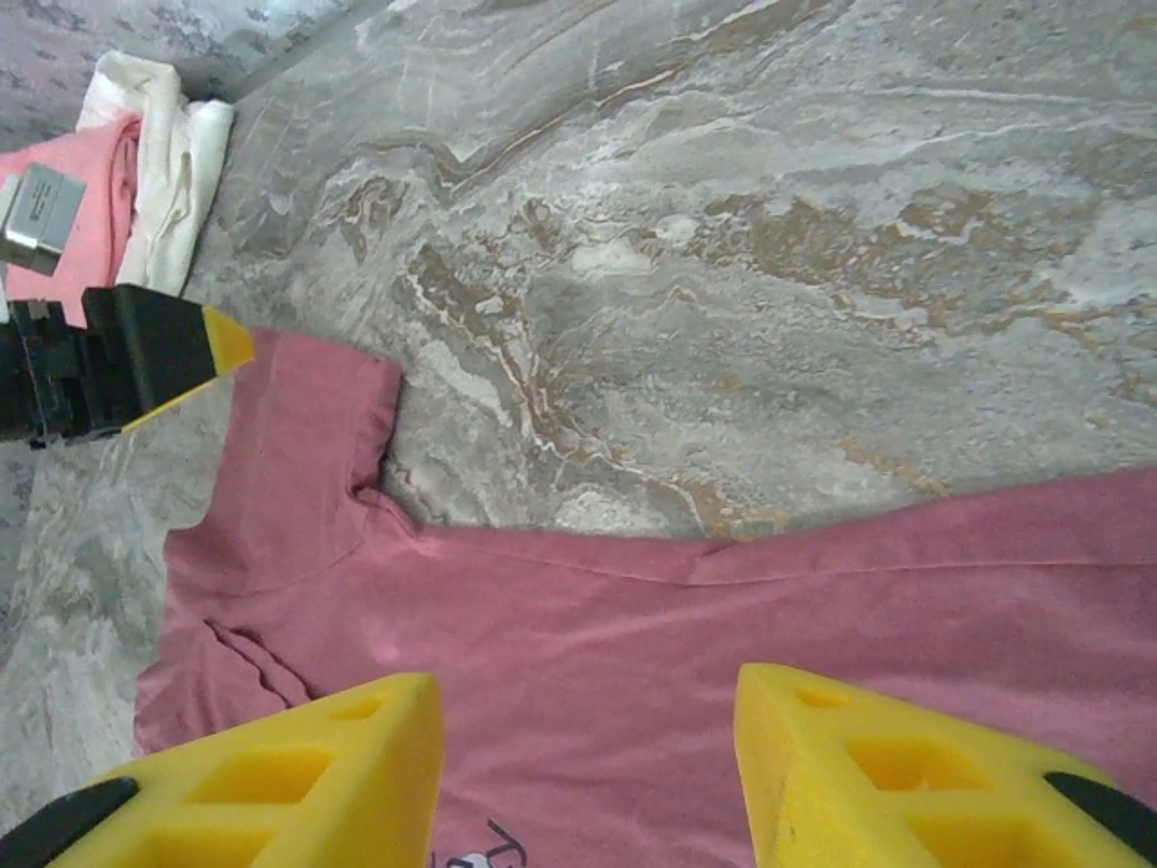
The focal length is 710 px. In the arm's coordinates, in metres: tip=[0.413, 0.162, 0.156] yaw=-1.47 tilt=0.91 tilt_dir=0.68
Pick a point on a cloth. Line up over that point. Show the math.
Cloth: at (584, 655)
Spot straight below the gripper: (865, 664)
Gap right in the picture ≈ -0.097 m
Gap up in the picture ≈ 0.004 m
Picture right, in the arm's axes = (cos(yaw), sin(yaw)) = (cos(-1.47), sin(-1.47)) = (0.101, -0.995)
Picture up, in the arm's axes = (-sin(yaw), cos(yaw)) = (0.995, 0.101)
Move = gap right × picture right + gap up × picture up = -0.097 × (0.101, -0.995) + 0.004 × (0.995, 0.101) = (-0.006, 0.097) m
New position = tip + move = (0.413, 0.162) + (-0.006, 0.097) = (0.407, 0.259) m
Distance to move = √((-0.006)² + 0.097²) = 0.097 m
Lined up before moving (within 0.02 m)? 0.097 ≥ 0.02, so no
